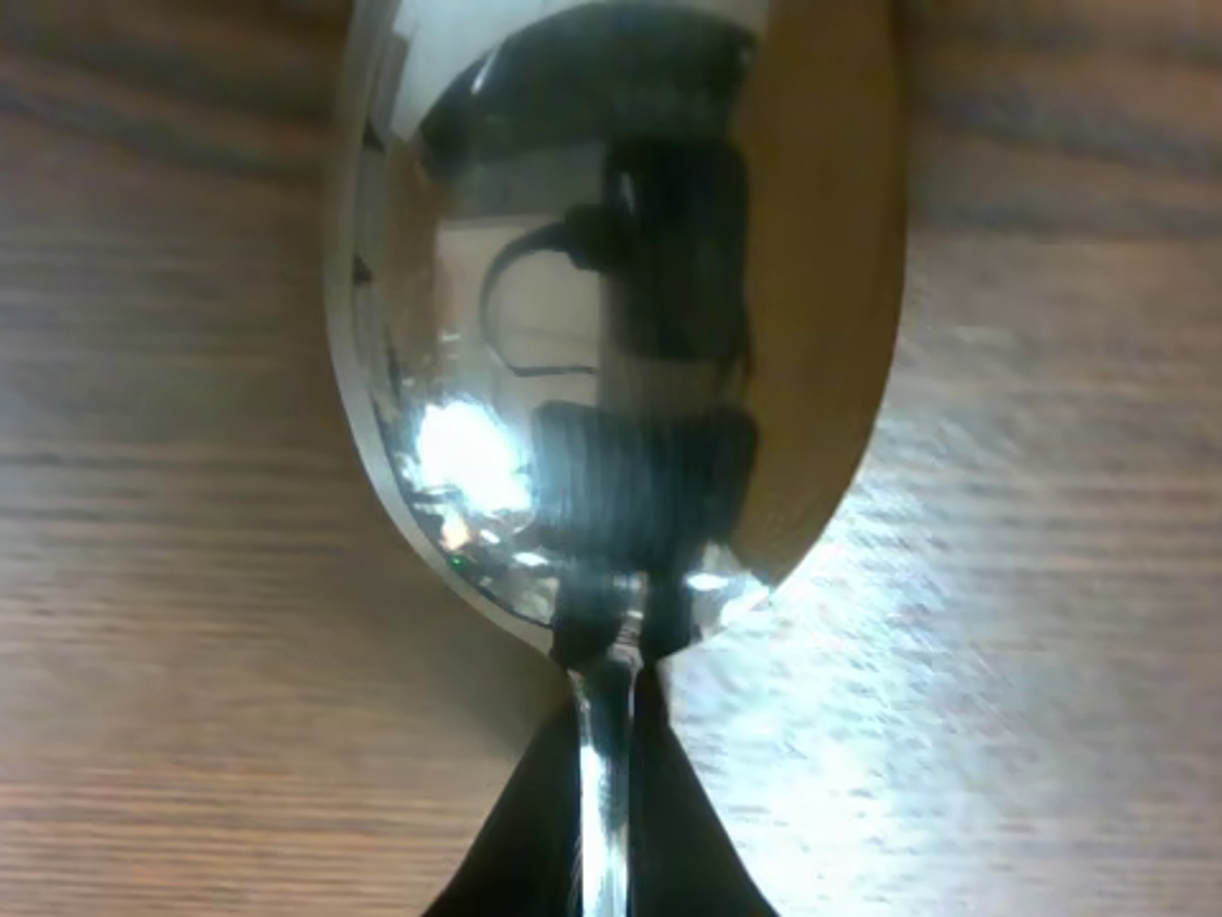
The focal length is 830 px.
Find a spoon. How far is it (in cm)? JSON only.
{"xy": [619, 220], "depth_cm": 6.3}
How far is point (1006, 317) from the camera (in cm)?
7.0
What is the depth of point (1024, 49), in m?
0.060
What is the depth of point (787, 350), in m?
0.069
